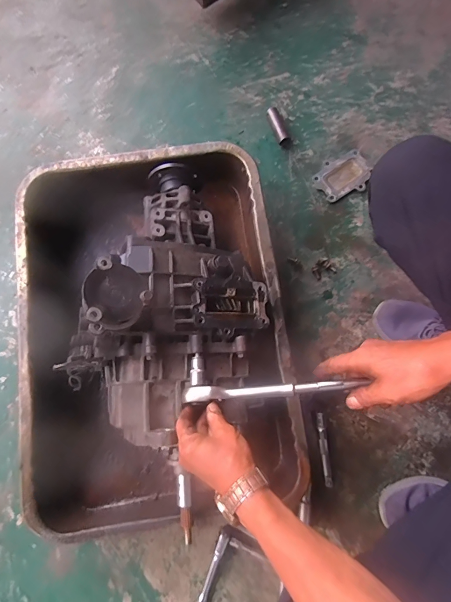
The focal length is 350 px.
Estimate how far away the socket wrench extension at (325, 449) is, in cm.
63.7
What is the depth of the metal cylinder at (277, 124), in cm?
76.1
